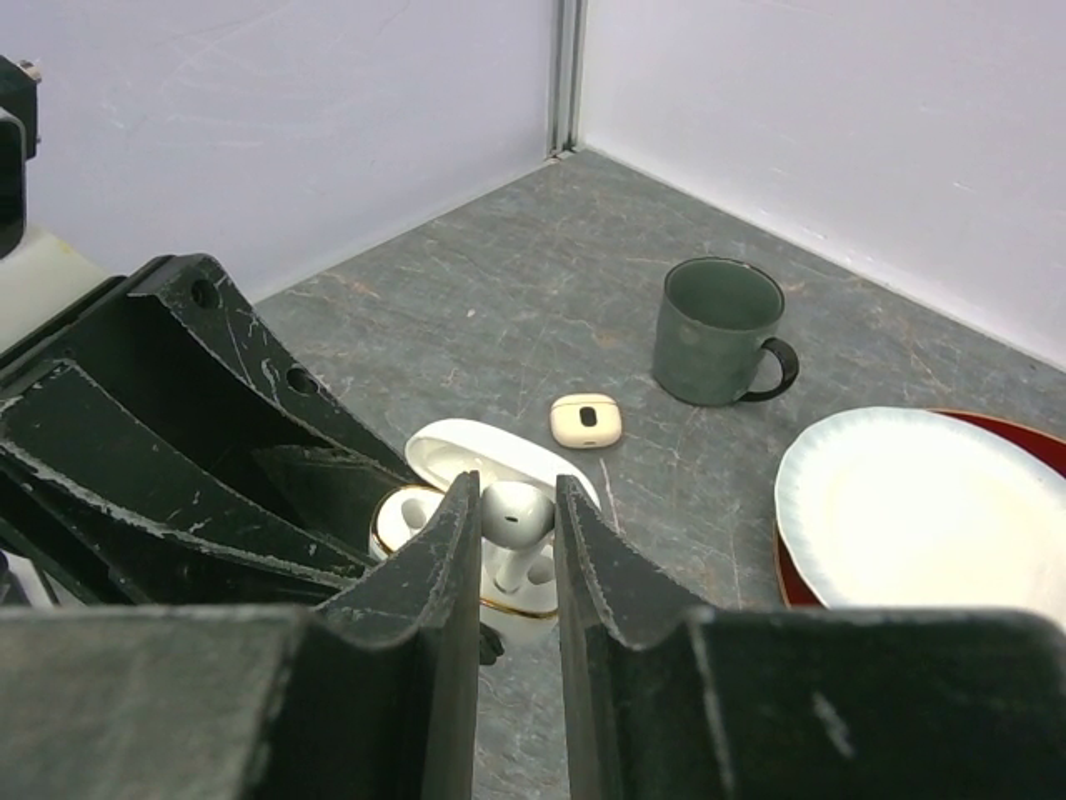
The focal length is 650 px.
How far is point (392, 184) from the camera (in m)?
0.74
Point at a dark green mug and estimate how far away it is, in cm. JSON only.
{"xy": [723, 307], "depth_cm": 52.8}
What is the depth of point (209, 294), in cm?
16.7
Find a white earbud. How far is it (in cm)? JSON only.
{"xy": [517, 509], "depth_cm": 14.3}
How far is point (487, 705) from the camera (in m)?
0.37
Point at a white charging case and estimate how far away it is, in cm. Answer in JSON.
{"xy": [450, 449], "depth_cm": 16.5}
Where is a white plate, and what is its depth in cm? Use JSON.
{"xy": [908, 507], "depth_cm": 43.8}
